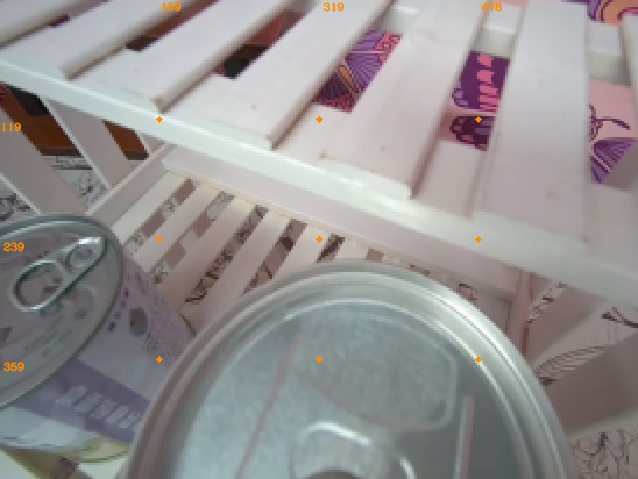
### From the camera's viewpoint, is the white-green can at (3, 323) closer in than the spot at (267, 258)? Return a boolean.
true

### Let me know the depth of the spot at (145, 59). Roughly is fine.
approximately 95 mm

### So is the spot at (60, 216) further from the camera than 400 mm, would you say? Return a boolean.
false

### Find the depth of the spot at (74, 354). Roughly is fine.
approximately 122 mm

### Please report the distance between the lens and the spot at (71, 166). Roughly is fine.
approximately 505 mm

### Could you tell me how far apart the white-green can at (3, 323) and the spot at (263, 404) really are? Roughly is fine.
approximately 112 mm

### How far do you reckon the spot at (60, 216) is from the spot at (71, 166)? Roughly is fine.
approximately 426 mm

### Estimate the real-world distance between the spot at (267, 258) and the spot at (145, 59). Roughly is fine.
approximately 155 mm

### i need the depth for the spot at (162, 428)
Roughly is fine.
approximately 73 mm

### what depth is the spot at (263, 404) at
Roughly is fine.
approximately 75 mm

